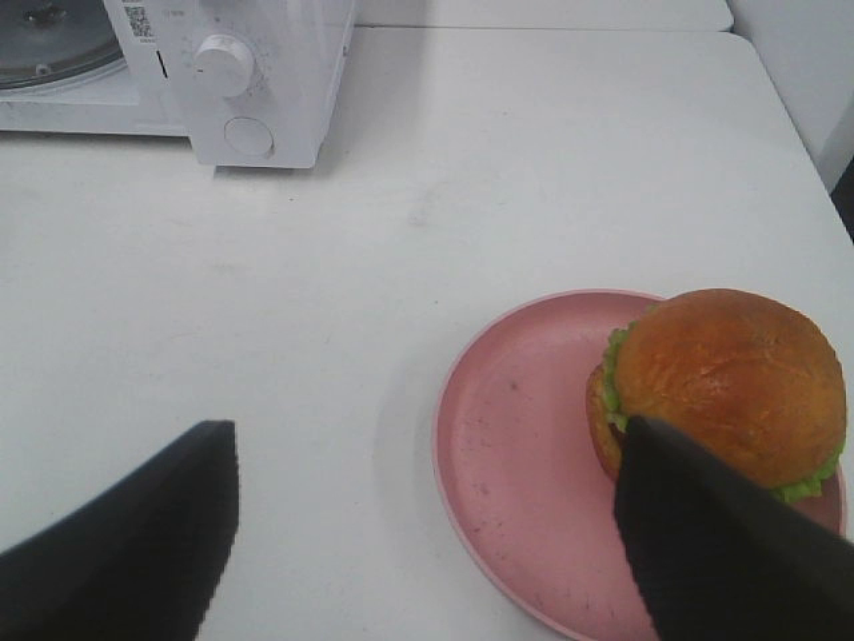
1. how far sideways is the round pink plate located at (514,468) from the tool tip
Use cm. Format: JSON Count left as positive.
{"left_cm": -5.3}
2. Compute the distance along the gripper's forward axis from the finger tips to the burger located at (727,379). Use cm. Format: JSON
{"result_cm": 14.5}
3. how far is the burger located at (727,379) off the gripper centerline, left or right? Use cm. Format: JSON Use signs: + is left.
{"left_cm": -12.8}
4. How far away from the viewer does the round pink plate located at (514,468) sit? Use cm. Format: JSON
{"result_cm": 36.9}
